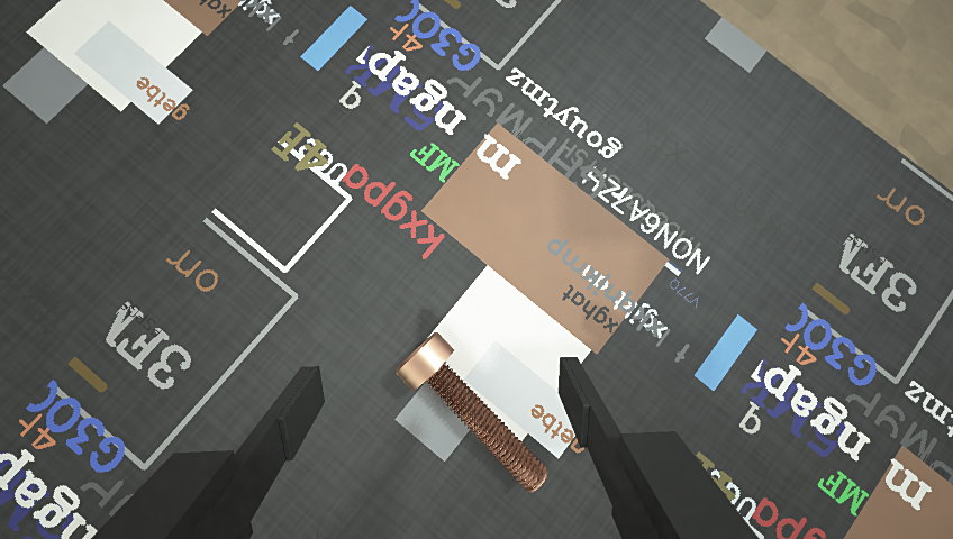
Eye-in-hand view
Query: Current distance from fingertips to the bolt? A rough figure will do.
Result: Approx. 4 inches
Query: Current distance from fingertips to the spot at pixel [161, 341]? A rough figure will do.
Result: Approx. 10 inches
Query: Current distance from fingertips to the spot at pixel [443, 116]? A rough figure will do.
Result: Approx. 9 inches
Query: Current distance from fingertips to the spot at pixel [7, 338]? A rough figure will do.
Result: Approx. 13 inches
